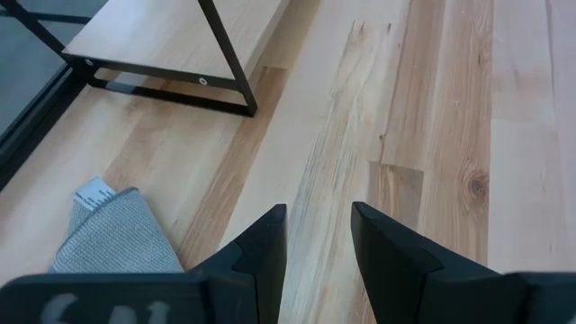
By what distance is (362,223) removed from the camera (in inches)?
3.56

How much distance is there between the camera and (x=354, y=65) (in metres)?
0.28

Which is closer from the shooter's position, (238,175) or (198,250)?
(198,250)

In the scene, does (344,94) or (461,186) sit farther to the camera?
(344,94)

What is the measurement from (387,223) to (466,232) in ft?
0.46

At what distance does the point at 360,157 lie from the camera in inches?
9.05

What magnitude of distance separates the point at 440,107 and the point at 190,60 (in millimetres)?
213

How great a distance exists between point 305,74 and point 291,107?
41 mm

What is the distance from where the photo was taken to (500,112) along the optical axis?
230 mm

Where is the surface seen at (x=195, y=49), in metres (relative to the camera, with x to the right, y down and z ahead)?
(-0.083, -0.101, 0.253)

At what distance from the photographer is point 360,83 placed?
26.5 cm

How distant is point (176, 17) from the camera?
11.00 inches

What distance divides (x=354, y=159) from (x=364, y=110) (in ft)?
0.16

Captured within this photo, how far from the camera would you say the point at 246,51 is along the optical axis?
240mm

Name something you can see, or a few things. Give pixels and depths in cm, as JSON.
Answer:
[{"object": "grey cloth", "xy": [117, 236], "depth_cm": 19.5}]

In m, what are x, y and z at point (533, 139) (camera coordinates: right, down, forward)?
(0.181, -0.020, 0.215)

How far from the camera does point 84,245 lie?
7.35 inches

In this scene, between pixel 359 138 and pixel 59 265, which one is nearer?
pixel 59 265
